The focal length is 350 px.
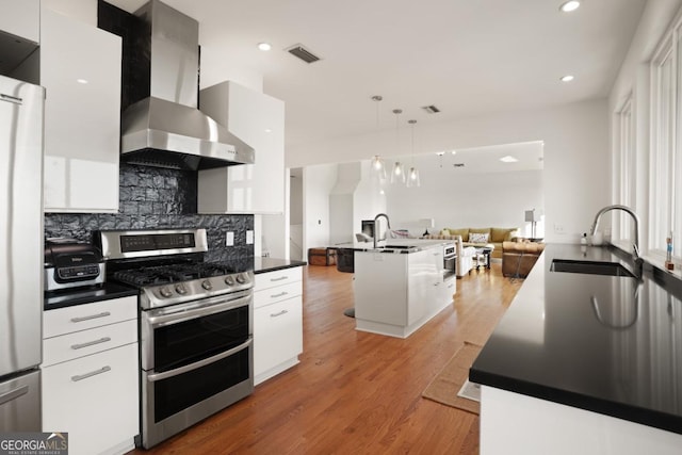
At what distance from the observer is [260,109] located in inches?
114

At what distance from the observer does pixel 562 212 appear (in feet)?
14.5

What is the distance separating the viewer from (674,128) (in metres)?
2.24

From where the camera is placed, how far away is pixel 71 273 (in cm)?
179

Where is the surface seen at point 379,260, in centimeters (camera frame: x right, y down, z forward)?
(42, 35, 379)

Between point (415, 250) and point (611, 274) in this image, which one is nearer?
point (611, 274)

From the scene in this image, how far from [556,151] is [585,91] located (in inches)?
29.5

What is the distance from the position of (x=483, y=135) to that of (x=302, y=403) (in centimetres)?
413

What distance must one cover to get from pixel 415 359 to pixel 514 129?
3339mm

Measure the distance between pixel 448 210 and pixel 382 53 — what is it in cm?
924

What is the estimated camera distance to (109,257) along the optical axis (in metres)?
2.25

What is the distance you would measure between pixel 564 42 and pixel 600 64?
2.42 feet

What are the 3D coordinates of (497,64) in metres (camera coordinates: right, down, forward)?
(1.44, -1.50, 3.27)

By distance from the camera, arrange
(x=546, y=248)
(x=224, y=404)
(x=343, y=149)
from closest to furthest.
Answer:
(x=224, y=404) → (x=546, y=248) → (x=343, y=149)

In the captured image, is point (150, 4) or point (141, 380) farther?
point (150, 4)

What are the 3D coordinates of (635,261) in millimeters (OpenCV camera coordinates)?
(1798, 208, 2160)

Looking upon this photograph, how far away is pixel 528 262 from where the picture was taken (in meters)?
7.10

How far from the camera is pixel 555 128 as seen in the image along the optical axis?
4.44 meters

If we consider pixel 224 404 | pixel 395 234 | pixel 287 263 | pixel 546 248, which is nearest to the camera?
pixel 224 404

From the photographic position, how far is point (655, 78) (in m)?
2.55

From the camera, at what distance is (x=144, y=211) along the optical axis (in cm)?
252

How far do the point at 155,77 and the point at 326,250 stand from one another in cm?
710
